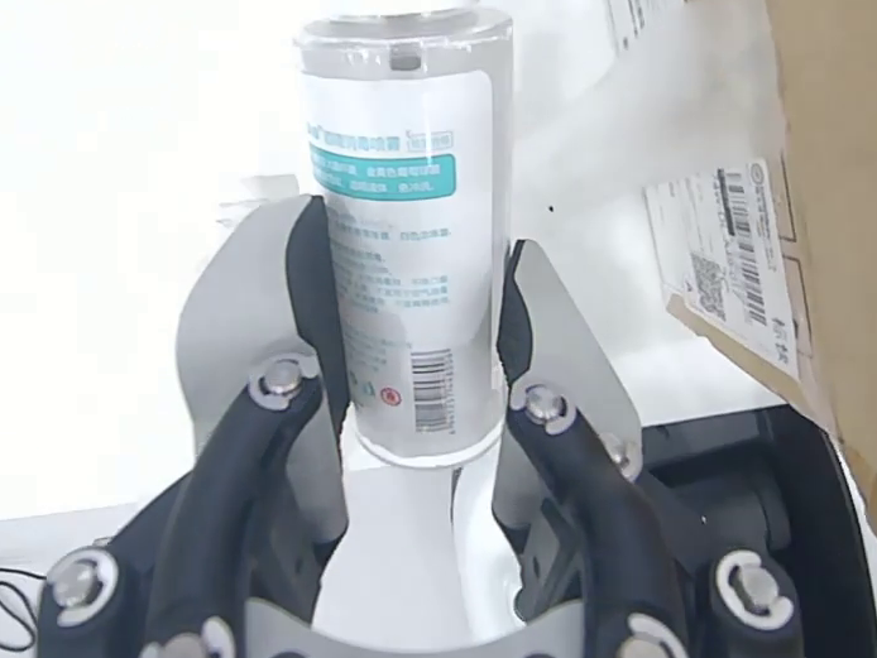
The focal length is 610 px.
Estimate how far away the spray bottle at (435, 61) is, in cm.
10.2
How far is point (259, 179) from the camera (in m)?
0.30
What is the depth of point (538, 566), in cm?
8.9
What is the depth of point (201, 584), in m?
0.07
